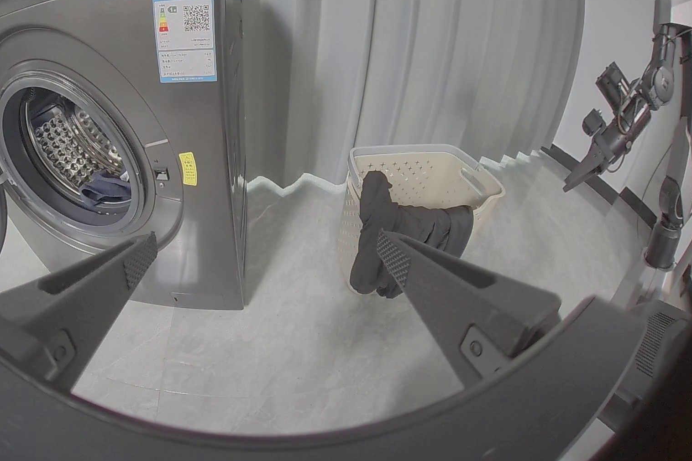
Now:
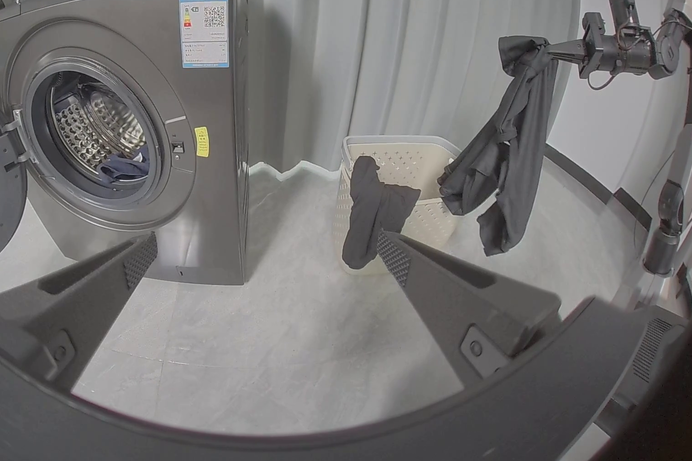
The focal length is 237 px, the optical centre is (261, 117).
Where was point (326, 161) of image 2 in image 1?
[330, 173]
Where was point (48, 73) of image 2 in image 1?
[15, 89]
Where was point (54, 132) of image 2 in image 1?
[31, 150]
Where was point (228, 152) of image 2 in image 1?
[220, 180]
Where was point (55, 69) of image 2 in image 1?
[22, 85]
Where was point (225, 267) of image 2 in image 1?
[222, 292]
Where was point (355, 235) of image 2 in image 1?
[365, 260]
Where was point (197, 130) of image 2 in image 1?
[182, 156]
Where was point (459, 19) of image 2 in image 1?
[468, 18]
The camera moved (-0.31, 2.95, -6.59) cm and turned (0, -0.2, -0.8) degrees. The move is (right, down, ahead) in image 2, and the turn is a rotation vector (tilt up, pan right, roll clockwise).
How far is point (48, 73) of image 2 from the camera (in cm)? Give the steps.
Match in image 1: (15, 89)
Lens distortion: too large to triangulate
Estimated depth ≈ 33.2 cm
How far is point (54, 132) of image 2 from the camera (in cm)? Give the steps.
Match in image 1: (31, 150)
Lens distortion: too large to triangulate
Estimated depth ≈ 45.0 cm
